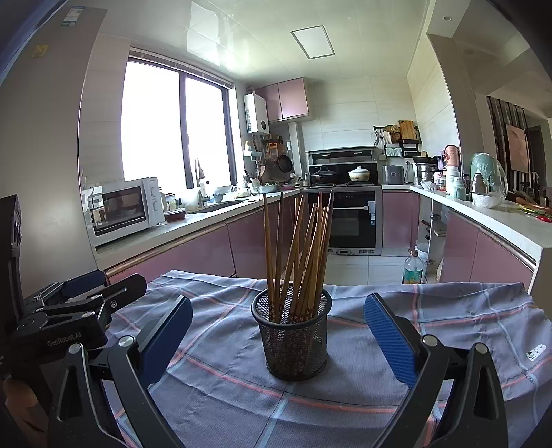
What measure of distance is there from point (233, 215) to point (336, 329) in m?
1.029

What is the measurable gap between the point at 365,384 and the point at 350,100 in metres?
2.969

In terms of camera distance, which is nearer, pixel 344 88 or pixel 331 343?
pixel 331 343

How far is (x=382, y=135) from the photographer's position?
218.1 centimetres

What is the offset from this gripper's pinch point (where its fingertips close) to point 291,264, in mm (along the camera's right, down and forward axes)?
(17, -4, 137)

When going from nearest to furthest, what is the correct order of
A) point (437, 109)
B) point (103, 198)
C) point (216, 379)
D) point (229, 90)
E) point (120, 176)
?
point (216, 379)
point (103, 198)
point (120, 176)
point (437, 109)
point (229, 90)

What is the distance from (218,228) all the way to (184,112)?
1303 millimetres

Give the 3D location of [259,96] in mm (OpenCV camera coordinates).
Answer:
(-241, -1944, 2413)

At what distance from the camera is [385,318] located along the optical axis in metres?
0.088

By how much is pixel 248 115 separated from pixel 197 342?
257.4 cm

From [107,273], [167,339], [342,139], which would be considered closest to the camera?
[167,339]

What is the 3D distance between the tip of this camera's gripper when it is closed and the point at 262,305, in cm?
12.9

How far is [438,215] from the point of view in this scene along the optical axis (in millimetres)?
1231

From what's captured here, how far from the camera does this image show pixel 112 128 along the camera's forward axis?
87.3 cm

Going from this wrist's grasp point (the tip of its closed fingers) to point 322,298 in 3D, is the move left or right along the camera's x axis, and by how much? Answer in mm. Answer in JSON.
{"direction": "right", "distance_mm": 53}

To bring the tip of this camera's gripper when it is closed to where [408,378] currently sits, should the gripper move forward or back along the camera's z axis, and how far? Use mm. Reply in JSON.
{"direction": "back", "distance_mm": 71}

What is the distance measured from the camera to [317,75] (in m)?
2.087

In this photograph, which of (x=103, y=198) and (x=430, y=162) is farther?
(x=430, y=162)

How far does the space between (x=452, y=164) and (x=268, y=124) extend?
2.185 meters

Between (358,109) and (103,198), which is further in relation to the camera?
(358,109)

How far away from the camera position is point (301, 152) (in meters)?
2.666

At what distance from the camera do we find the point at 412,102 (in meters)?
1.885

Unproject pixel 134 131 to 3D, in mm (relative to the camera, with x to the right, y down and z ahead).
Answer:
(-1037, -775, 1129)

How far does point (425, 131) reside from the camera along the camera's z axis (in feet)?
5.678

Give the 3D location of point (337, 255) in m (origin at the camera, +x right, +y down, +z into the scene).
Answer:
(0.699, 0.194, 2.375)

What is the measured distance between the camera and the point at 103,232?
2.230 feet

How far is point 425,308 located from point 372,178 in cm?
232.7
